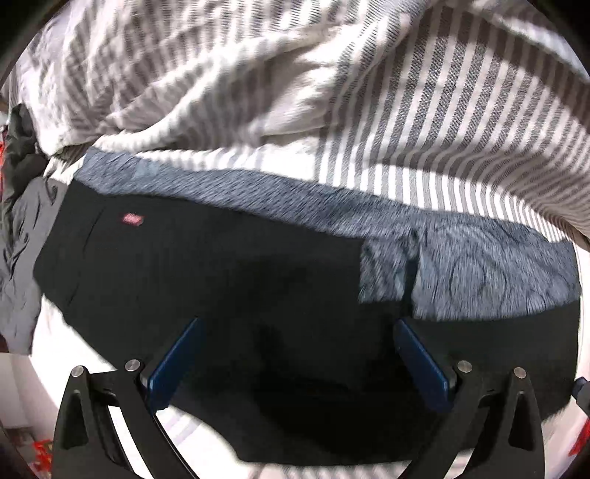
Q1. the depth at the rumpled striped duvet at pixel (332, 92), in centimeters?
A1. About 13.4cm from the camera.

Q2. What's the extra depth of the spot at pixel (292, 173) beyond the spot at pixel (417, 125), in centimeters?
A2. The spot at pixel (292, 173) is farther by 6.0cm.

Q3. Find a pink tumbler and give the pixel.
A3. I don't see any pink tumbler in this image.

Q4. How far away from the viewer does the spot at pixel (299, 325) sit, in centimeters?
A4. It's about 11.8cm away.

